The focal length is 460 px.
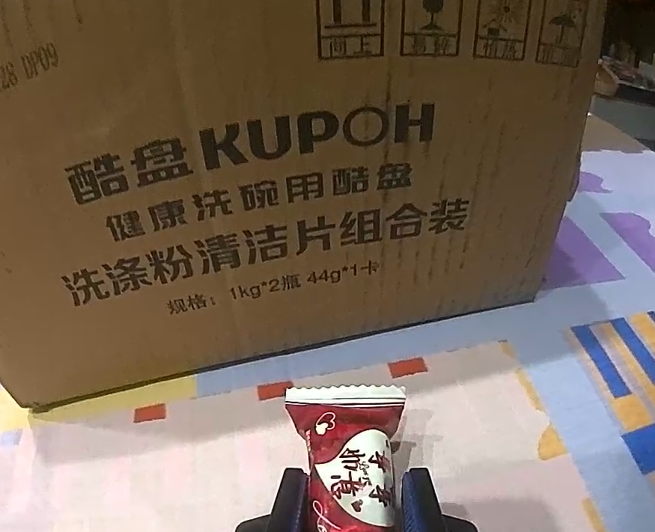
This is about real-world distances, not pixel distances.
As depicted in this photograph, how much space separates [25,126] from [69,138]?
0.045 feet

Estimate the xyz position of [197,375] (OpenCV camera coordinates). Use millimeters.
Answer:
(-52, 42, 174)

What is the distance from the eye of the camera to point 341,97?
0.12 metres

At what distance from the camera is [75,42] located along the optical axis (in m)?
0.09

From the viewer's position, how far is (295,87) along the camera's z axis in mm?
115

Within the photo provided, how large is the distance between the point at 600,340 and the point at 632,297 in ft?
0.14

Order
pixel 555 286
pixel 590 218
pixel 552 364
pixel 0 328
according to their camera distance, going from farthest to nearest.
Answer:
pixel 590 218
pixel 555 286
pixel 552 364
pixel 0 328

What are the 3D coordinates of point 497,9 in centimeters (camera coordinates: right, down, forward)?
(4.5, -7.5, 10.9)

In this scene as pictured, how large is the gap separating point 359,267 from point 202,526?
0.329 feet

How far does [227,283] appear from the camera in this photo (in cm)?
14.9

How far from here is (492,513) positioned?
0.12 m

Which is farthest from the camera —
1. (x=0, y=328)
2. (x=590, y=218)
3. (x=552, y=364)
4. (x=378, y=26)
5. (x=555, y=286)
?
(x=590, y=218)

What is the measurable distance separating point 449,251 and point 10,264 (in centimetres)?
14.9

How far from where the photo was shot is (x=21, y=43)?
8.6cm

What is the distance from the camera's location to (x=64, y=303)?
0.14m

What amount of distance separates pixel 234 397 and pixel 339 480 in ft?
0.23

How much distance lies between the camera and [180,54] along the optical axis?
0.10m

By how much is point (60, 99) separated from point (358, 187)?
8.9 cm

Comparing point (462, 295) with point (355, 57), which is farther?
point (462, 295)

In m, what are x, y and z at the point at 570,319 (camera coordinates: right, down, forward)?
(0.108, 0.020, 0.185)

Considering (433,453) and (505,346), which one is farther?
(505,346)

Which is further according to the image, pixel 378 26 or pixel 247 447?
pixel 247 447

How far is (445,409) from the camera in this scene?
6.05 inches
